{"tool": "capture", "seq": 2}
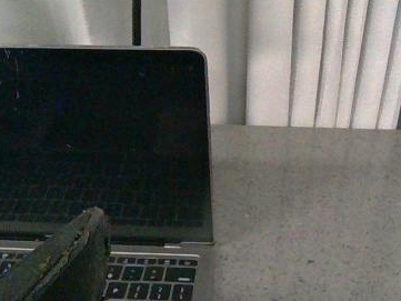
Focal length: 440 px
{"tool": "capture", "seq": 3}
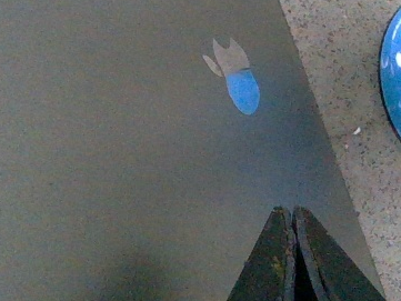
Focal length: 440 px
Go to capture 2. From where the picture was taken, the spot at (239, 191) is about 51.5 centimetres away.
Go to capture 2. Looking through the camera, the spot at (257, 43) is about 55.9 centimetres away.
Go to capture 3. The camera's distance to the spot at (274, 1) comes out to 26.0 centimetres.
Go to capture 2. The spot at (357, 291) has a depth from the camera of 39.2 centimetres.
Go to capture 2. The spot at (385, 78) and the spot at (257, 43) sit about 18.0 centimetres from each other.
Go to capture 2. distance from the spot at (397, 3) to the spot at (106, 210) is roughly 39.7 centimetres
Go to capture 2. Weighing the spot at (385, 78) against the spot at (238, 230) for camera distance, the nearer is the spot at (238, 230).
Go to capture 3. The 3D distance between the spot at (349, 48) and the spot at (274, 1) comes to 6.0 centimetres.
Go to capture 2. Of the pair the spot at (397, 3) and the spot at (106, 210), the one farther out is the spot at (397, 3).
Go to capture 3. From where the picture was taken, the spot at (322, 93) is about 26.9 centimetres away.
